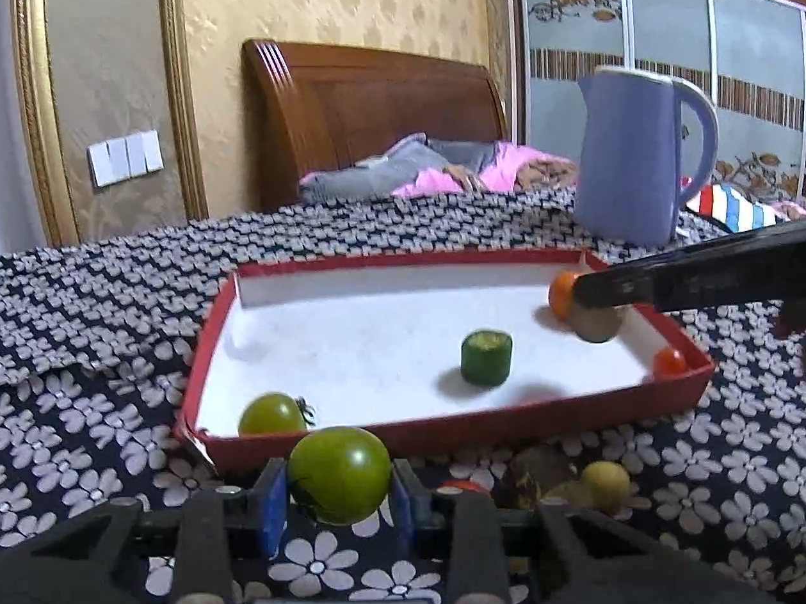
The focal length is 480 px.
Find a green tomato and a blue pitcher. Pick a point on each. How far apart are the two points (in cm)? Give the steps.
Green tomato: at (340, 469), depth ≈ 13.7 cm
Blue pitcher: at (631, 195), depth ≈ 50.1 cm
Offset in the image plane ≈ 43.8 cm
Depth offset = 50.1 - 13.7 = 36.4 cm
Total distance = sqrt(offset in the image plane^2 + depth offset^2) = sqrt(43.8^2 + 36.4^2) = 57.0 cm
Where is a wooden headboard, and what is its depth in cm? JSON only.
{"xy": [336, 105], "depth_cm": 130.0}
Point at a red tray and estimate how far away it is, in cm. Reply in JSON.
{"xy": [361, 336], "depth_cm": 34.2}
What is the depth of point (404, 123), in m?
1.600
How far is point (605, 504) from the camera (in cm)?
18.9
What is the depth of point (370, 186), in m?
1.200
